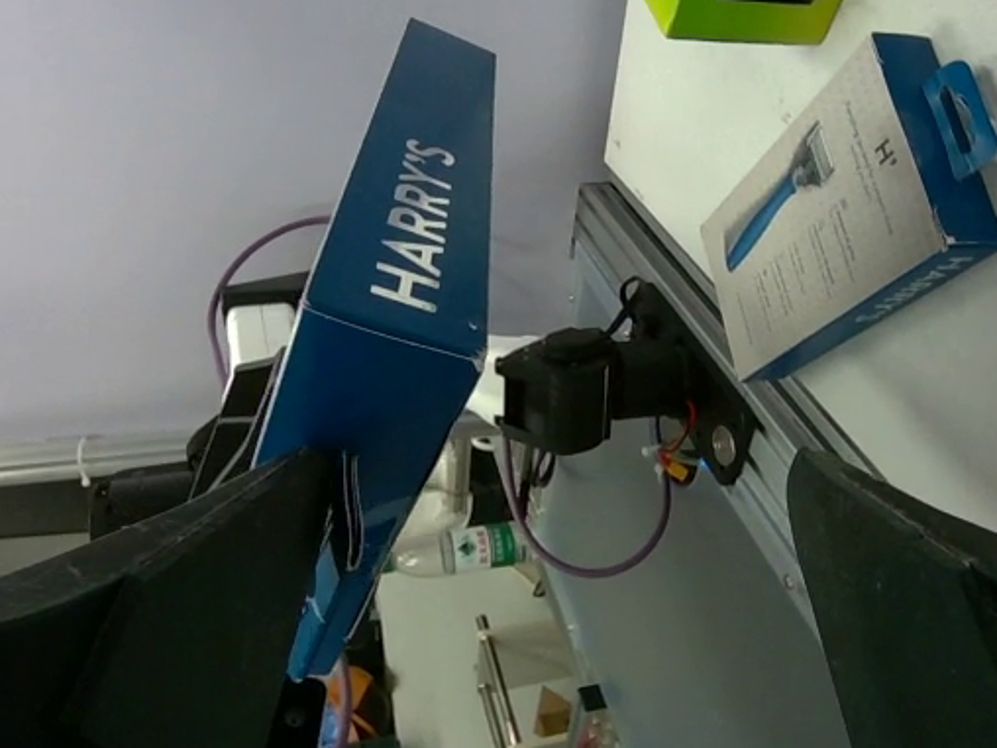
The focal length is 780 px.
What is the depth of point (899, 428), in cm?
40.3
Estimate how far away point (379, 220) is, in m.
0.158
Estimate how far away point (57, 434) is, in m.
0.812
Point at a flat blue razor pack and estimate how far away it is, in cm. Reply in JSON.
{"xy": [858, 201], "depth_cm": 37.0}
